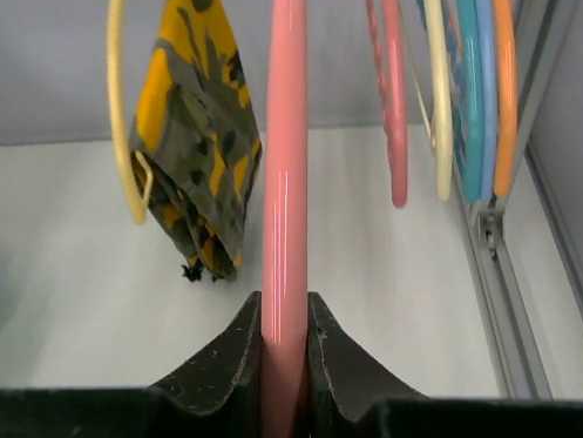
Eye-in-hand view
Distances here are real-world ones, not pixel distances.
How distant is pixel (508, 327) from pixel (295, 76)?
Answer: About 0.527 m apart.
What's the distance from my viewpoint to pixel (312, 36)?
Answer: The camera is 0.781 m from pixel (312, 36).
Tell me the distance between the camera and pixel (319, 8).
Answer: 0.745 m.
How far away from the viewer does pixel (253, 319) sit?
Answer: About 0.111 m.
